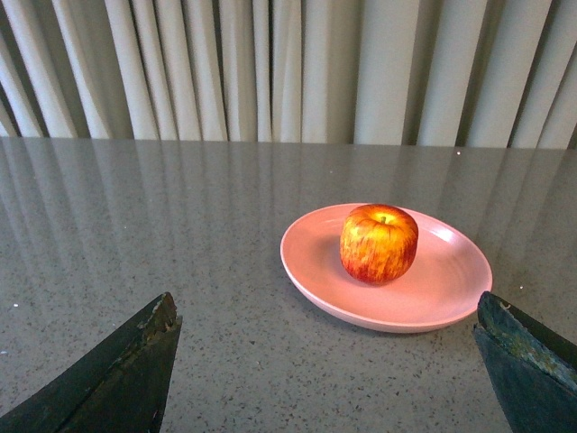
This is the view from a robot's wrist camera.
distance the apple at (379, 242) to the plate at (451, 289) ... 9.3 centimeters
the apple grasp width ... 6.6 centimeters
